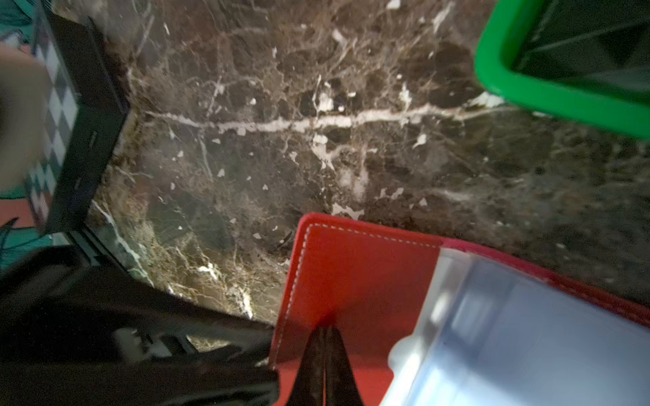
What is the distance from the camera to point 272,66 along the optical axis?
0.141m

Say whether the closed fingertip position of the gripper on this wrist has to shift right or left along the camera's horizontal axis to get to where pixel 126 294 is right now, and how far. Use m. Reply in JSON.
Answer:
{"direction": "left", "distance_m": 0.074}

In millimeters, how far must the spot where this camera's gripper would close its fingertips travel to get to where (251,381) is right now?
29

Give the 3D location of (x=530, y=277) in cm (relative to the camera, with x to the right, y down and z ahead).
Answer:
(7.9, 2.4, 8.7)

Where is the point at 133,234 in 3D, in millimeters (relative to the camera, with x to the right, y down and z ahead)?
(-216, 25, 260)

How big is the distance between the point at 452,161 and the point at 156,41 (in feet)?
0.828

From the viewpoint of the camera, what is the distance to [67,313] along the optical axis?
7.7cm

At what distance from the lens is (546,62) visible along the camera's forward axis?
2.78 inches

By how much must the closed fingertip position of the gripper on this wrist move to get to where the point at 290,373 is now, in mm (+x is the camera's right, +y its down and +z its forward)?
(-13, 17, 7)

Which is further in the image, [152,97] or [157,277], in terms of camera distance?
[157,277]

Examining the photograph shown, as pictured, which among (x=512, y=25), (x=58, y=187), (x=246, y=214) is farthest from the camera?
(x=58, y=187)

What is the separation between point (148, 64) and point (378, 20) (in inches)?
8.46

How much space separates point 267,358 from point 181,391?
39mm

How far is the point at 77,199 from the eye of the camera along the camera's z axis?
29.3 cm

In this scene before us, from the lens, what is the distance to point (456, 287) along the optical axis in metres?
0.096

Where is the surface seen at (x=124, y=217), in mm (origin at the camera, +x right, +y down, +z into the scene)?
(-234, 6, 267)

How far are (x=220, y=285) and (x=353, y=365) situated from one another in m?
0.133

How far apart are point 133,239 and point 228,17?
0.244 m

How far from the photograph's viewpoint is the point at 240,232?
172 mm

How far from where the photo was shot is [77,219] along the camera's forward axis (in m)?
0.323

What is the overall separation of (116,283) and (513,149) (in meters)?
0.163

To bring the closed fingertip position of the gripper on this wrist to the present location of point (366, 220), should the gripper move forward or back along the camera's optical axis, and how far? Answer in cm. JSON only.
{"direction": "forward", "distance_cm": 2.8}

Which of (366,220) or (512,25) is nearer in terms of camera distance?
(512,25)

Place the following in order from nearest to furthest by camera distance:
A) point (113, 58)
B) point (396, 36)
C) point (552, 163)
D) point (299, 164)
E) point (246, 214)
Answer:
point (552, 163) → point (396, 36) → point (299, 164) → point (246, 214) → point (113, 58)

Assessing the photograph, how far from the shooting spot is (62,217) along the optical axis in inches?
12.06

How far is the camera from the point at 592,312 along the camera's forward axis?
78 mm

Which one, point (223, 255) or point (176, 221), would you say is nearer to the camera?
point (223, 255)
